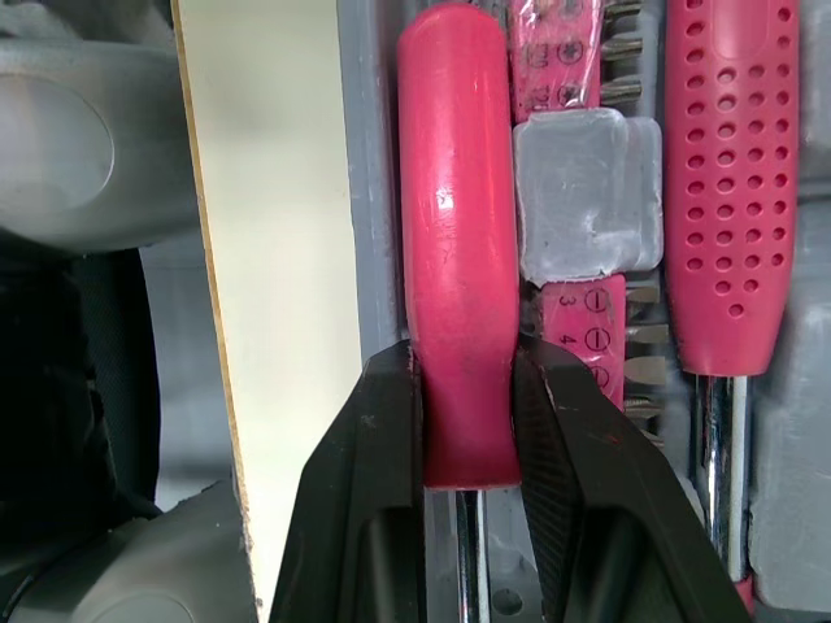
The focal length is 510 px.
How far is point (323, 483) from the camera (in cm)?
6.2
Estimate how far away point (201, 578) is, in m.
0.264
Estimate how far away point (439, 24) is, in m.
0.085
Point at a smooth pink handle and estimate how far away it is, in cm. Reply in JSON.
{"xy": [457, 234], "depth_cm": 8.5}
